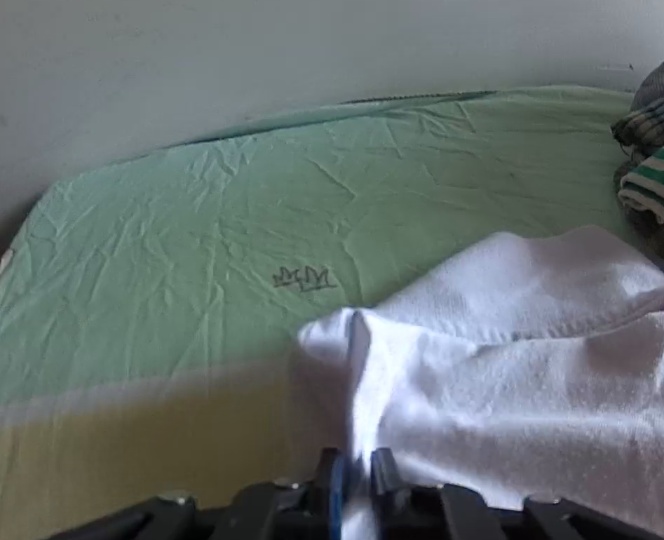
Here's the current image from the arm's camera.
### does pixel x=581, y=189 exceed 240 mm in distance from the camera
yes

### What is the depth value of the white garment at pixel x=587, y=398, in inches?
7 in

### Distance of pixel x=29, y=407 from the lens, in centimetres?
23 cm

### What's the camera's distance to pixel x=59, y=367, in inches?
10 in

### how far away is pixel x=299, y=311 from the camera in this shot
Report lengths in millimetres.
262 mm

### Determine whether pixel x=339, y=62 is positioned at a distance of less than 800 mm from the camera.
yes

